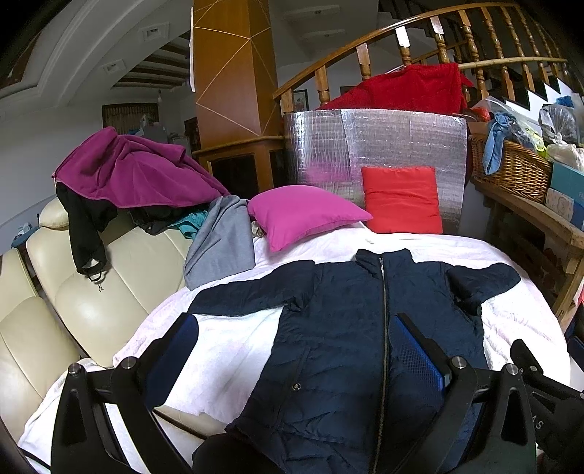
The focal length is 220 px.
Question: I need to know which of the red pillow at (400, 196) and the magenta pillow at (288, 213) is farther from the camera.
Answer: red pillow

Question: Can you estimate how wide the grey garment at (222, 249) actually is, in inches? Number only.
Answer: 9.3

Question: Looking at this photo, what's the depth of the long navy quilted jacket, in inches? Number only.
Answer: 14.1

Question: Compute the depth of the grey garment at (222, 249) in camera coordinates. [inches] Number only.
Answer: 31.1

